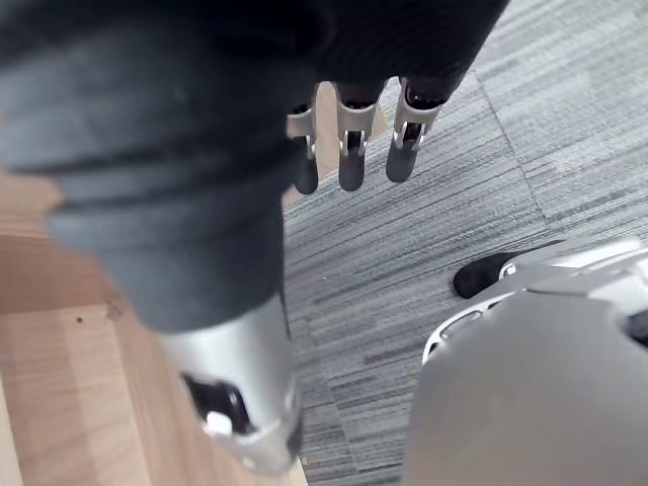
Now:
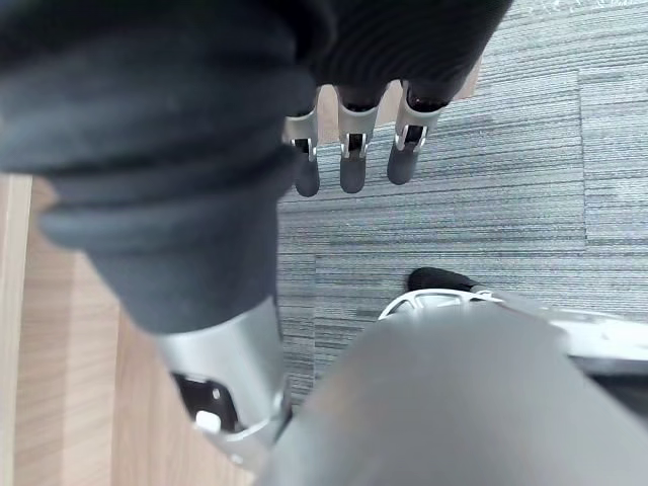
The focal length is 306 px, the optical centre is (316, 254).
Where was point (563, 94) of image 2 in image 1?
[470, 96]
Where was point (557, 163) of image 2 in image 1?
[489, 159]
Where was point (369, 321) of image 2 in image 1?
[379, 365]
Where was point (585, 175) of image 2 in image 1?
[519, 160]
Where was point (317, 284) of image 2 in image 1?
[317, 346]
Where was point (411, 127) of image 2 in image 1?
on the gripper
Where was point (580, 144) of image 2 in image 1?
[503, 134]
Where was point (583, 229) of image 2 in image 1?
[538, 210]
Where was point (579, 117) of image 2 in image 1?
[492, 111]
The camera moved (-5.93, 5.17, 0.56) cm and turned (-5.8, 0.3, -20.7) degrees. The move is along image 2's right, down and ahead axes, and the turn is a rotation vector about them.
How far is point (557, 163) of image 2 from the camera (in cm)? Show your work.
Match in image 1: (489, 159)
Lens distortion: small
Without the rotation = (489, 159) rotated by (5.8, -0.3, 20.7) degrees = (520, 195)
Parallax in x = 520 - 557 = -37 px
Pixels from centre = 520 - 316 = 204 px
Depth = (focal length * move right - pixels from centre * move ahead) / parallax = (306 * (-5.93) - 204 * 0.56) / (-37) = (-1814.58 - 114.24) / (-37) = -1928.82 / (-37) = 52.1 cm
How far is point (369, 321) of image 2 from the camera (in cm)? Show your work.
Match in image 1: (379, 365)
Lens distortion: small
Without the rotation = (379, 365) rotated by (5.8, -0.3, 20.7) degrees = (339, 346)
Parallax in x = 339 - 369 = -30 px
Pixels from centre = 339 - 316 = 23 px
Depth = (focal length * move right - pixels from centre * move ahead) / parallax = (306 * (-5.93) - 23 * 0.56) / (-30) = (-1814.58 - 12.88) / (-30) = -1827.46 / (-30) = 60.9 cm
